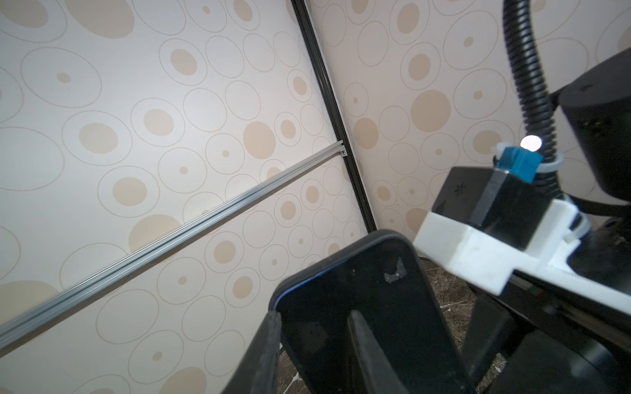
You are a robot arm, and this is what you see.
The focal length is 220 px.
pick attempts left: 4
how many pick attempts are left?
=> there are 4 pick attempts left.
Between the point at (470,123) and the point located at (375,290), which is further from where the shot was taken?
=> The point at (470,123).
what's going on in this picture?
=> a dark rounded slab sits by the tips of a gripper, with black and white robot hardware on the right and pale walls patterned with circles and ovals behind.
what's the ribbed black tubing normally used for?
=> it's normally used to bundle and protect cables or wires.
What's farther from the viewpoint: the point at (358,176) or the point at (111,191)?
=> The point at (358,176).
